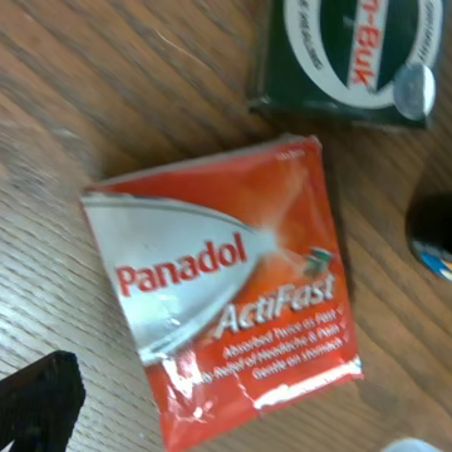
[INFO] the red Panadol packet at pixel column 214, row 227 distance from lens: 118 millimeters.
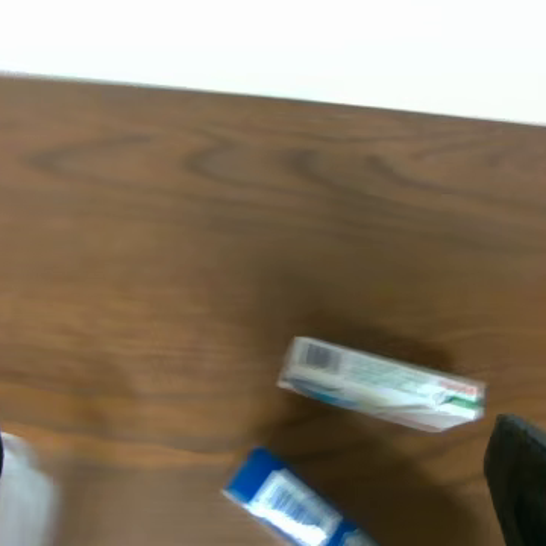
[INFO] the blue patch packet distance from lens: 224 millimeters.
